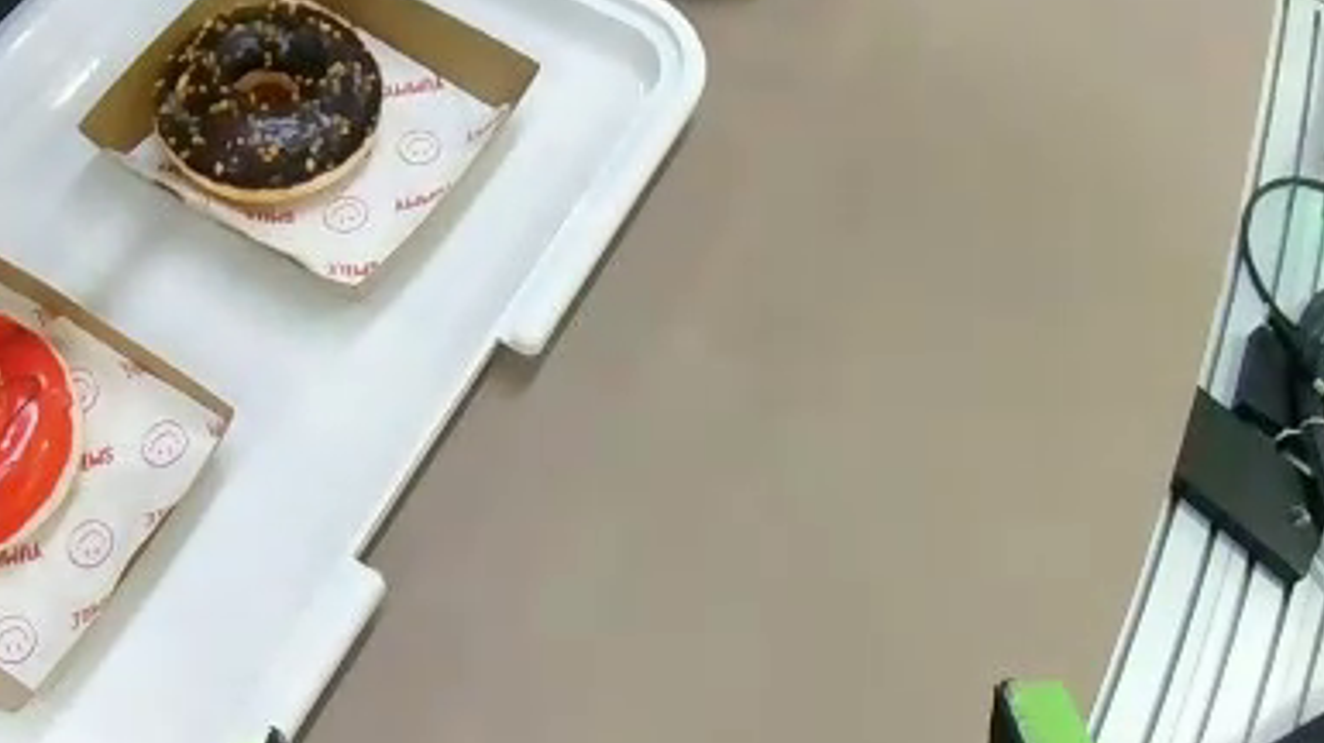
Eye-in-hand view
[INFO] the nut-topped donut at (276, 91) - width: 3.7 in
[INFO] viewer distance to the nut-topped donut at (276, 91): 20.1 in
